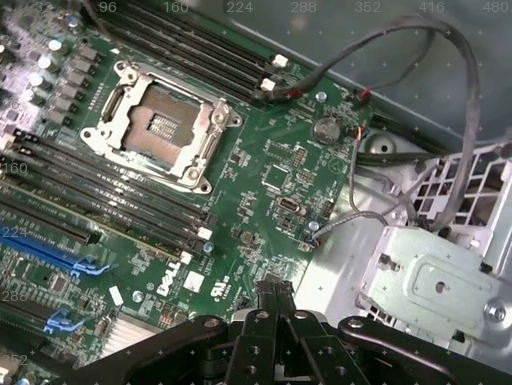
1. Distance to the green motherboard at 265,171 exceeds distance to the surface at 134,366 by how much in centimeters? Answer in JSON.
{"result_cm": 16.4}
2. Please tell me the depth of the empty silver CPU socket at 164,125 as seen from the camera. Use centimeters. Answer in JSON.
{"result_cm": 23.5}
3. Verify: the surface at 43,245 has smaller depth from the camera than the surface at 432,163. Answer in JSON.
{"result": true}
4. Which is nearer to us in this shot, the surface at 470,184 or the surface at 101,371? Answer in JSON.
{"result": "surface at 101,371"}
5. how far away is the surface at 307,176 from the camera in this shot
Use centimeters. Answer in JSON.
{"result_cm": 24.5}
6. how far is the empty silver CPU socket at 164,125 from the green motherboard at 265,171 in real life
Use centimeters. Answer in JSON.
{"result_cm": 8.3}
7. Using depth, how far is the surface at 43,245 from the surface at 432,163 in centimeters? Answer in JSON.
{"result_cm": 30.8}
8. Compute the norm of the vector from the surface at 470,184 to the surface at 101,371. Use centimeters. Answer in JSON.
{"result_cm": 22.8}
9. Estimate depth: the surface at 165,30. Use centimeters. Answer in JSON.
{"result_cm": 23.6}
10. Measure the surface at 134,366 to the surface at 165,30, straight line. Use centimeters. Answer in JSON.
{"result_cm": 23.3}
